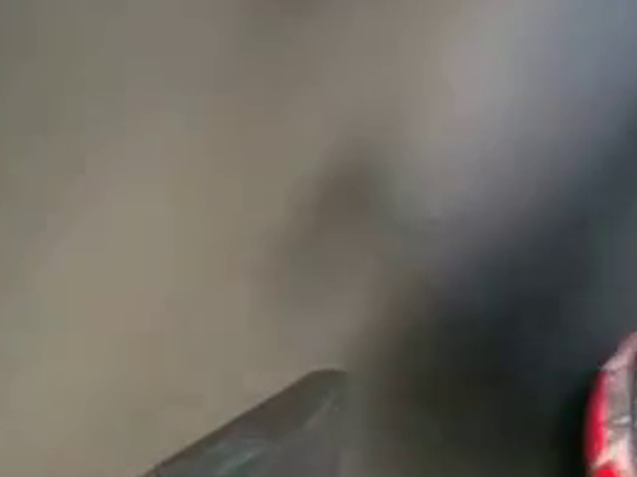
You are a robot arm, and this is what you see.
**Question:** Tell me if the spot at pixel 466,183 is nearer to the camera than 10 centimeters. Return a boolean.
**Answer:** False

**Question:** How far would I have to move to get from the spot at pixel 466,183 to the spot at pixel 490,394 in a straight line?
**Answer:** 6.0 centimeters.

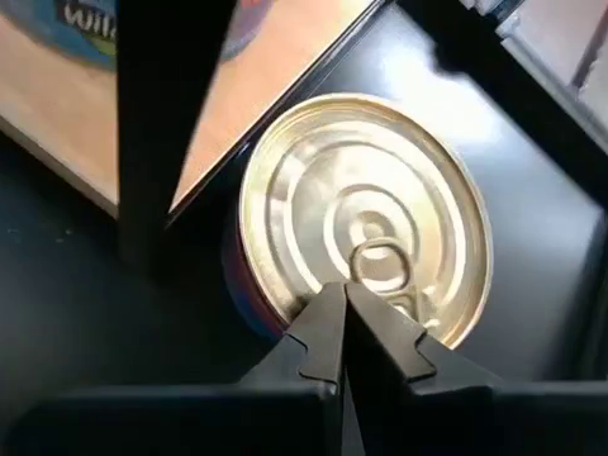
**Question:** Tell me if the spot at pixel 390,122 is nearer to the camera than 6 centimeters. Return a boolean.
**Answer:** False

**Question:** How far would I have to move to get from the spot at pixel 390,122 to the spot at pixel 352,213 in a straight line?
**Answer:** 3.7 centimeters.

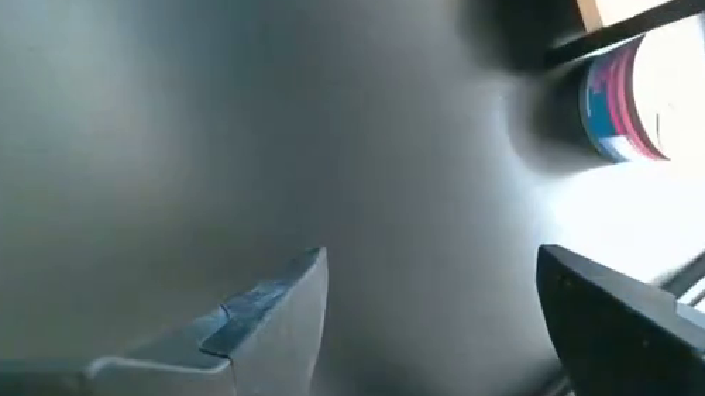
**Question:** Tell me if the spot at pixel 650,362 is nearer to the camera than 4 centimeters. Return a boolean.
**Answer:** False

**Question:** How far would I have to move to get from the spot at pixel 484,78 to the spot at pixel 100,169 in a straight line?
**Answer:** 19.9 centimeters.

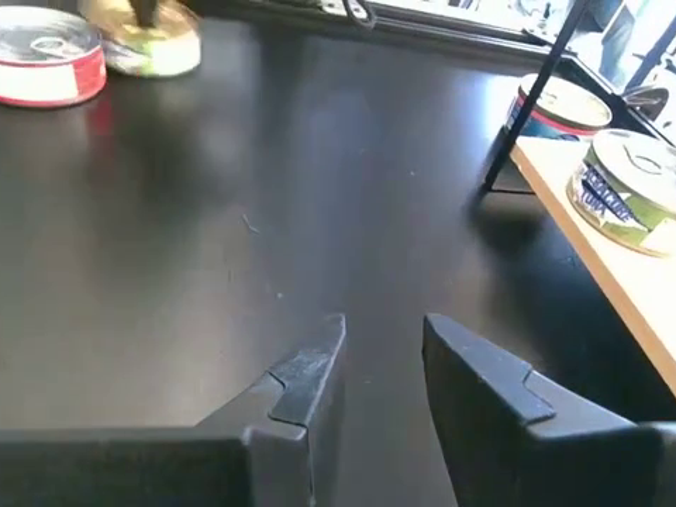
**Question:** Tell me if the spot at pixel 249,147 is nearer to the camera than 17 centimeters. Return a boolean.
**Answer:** False

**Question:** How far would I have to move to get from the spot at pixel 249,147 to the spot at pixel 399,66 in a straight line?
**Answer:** 23.9 centimeters.

